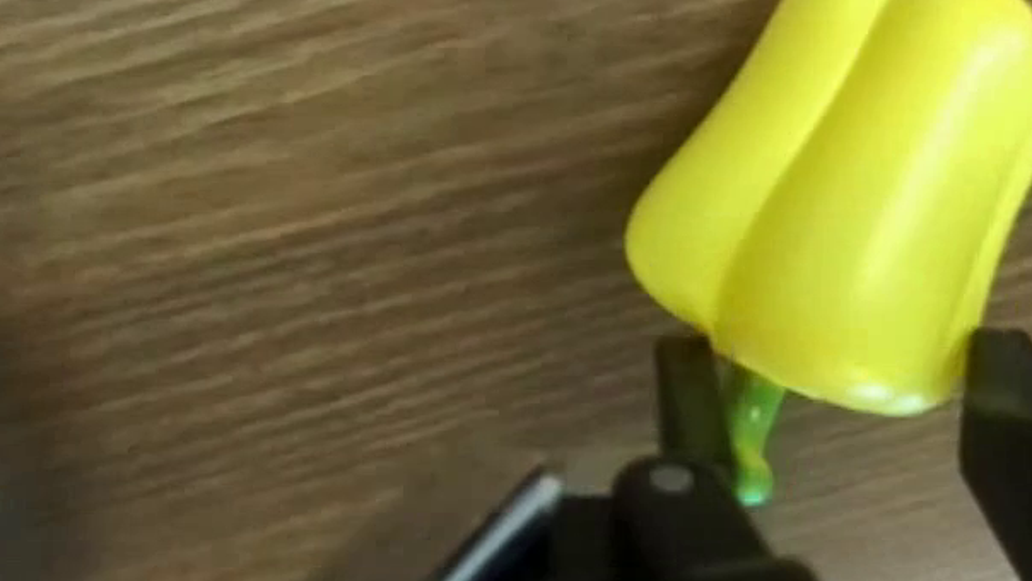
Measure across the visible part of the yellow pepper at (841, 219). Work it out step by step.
True size: about 4.6 cm
Opposite edges: (702, 121), (980, 317)
Apparent size = sqrt((980 - 702)^2 + (317 - 121)^2) = 340 px
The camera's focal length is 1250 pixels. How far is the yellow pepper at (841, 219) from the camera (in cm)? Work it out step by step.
Distance = focal length * true size / apparent size = 1250 * 4.6 / 340 = 16.9 cm
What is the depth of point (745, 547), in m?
0.111
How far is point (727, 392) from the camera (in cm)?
18.3
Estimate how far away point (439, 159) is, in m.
0.193
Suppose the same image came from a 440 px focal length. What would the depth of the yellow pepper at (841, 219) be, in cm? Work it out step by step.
Distance = focal length * true size / apparent size = 440 * 4.6 / 340 = 6.0 cm
